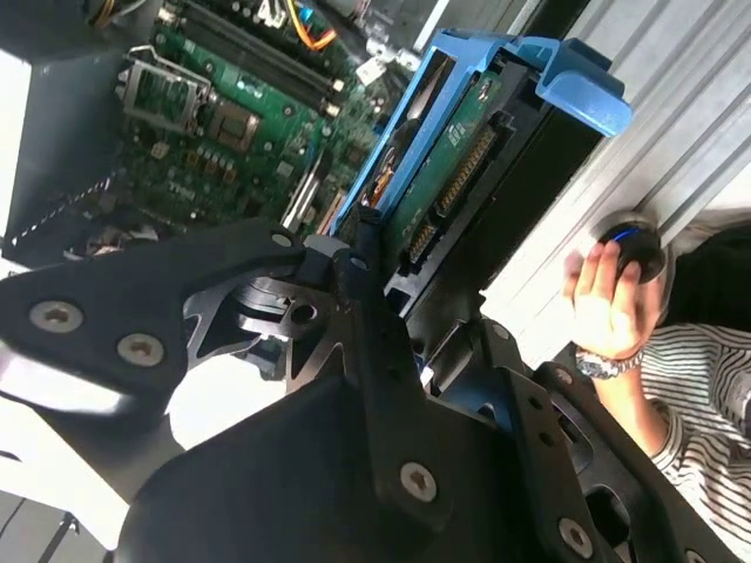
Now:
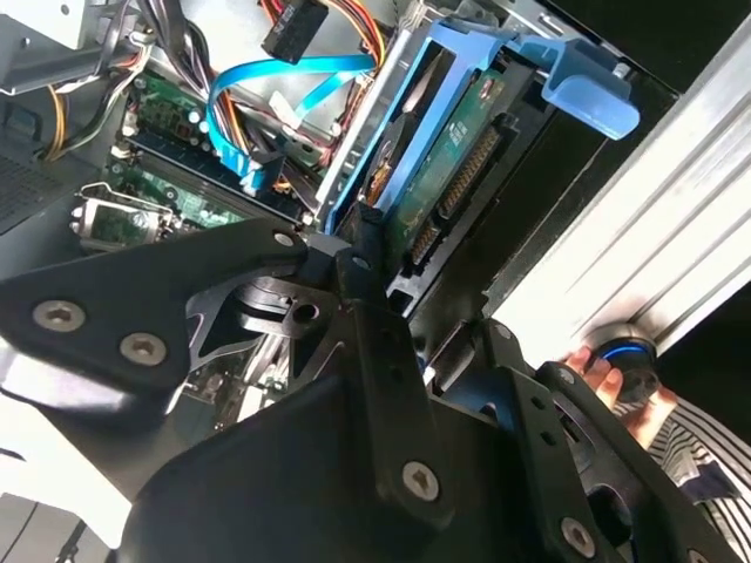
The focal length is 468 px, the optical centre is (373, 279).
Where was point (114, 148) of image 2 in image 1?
[161, 10]
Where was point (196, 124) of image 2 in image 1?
out of view
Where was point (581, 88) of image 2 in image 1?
moved
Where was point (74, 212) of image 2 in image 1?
[120, 76]
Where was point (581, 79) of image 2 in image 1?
moved
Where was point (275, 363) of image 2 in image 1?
hidden
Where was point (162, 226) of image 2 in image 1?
[200, 99]
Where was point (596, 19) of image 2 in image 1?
out of view
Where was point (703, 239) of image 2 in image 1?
[704, 120]
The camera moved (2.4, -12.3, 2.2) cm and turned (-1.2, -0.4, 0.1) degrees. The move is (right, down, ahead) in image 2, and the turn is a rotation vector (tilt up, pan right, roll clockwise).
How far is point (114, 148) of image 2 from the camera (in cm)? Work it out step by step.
Match in image 1: (161, 10)
Lens distortion: small
With the camera's turn undone = (161, 10) rotated by (1.2, 0.4, -0.1) degrees = (162, -2)
Disparity in y = -2 - 148 = -150 px
Pixels from centre = -2 - 279 = -281 px
Depth = (focal length * move down - pixels from centre * move ahead) / disparity = (468 * (-12.3) - (-281) * 2.2) / (-150) = (-5756.4 - (-618.2)) / (-150) = -5138.2 / (-150) = 34.3 cm
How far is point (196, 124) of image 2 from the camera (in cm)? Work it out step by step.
Match in image 1: out of view, so can't triangulate
Estimated depth ~ 33.9 cm
